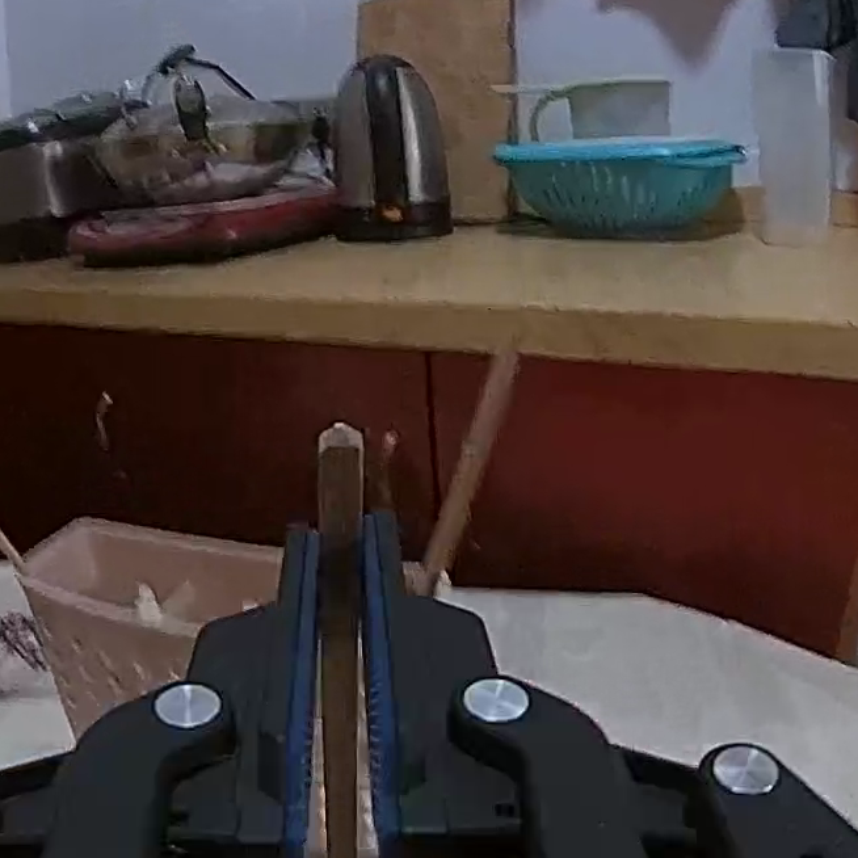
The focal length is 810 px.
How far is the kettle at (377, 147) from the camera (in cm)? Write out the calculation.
Real span ≈ 13.2 cm
Edge pixels: (335, 149), (444, 146)
Span in the image = √((444 - 335)² + (149 - 146)²) = 109 px
Depth = focal length × real span / span in the image = 810 × 13.2 / 109 = 98.1 cm
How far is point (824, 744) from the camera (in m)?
0.335
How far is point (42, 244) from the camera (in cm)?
113.7
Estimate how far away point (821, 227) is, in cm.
72.5
